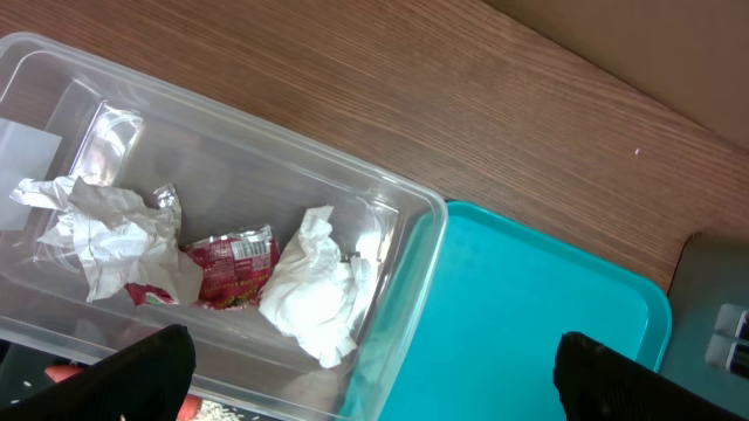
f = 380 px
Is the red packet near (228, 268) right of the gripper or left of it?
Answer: From what I can see, left.
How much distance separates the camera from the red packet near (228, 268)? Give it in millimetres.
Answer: 336mm from the camera.
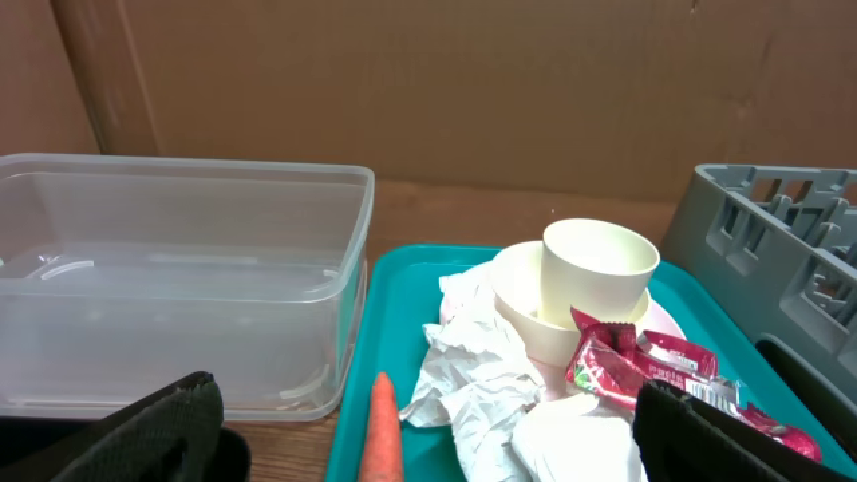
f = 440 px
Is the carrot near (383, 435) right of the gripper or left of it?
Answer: From what I can see, left.
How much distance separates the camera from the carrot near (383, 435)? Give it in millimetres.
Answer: 245mm from the camera.
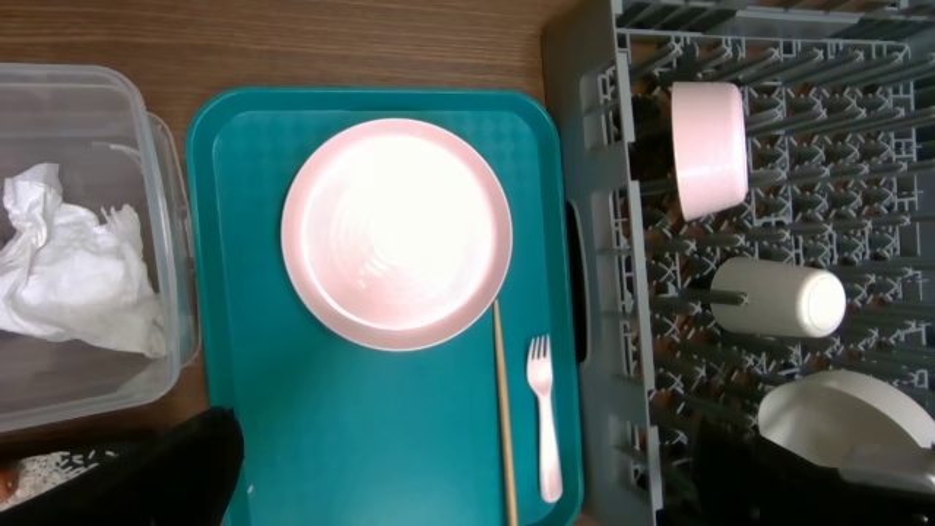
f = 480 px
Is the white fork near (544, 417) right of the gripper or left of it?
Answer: From what I can see, right.
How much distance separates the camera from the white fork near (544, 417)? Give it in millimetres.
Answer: 433mm from the camera.
